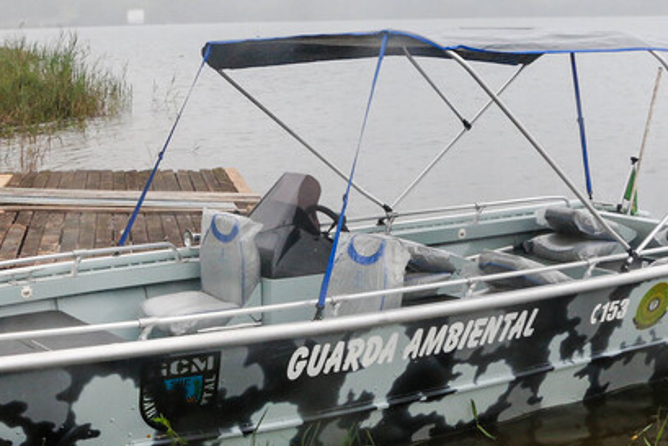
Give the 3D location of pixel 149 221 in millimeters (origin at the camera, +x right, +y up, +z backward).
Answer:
(-1680, 15, -9355)

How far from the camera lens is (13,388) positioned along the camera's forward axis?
4.49m

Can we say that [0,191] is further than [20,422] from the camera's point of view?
Yes

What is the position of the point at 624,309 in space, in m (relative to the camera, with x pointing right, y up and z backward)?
(1.80, -0.54, -6.60)

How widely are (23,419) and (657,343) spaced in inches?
168

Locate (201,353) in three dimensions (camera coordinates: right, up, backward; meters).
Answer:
(-0.63, -0.62, -4.87)

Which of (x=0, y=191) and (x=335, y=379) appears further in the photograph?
(x=0, y=191)

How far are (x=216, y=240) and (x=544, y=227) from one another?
10.4 ft

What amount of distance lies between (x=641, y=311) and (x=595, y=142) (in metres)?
14.1

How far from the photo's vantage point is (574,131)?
73.7 feet

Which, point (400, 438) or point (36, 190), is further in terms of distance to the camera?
point (36, 190)

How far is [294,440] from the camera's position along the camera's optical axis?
17.5 ft

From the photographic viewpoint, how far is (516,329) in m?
6.06

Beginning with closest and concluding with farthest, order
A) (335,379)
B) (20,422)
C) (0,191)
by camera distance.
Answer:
(20,422)
(335,379)
(0,191)

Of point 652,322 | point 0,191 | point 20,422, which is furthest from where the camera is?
point 0,191

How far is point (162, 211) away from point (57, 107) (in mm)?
8962

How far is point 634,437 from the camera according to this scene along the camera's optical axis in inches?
264

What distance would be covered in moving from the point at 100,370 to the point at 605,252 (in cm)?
417

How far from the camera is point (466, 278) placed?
5948 mm

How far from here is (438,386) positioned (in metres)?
5.86

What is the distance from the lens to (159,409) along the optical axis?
4875 millimetres

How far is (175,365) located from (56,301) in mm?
1471

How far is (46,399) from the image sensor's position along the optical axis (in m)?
4.57
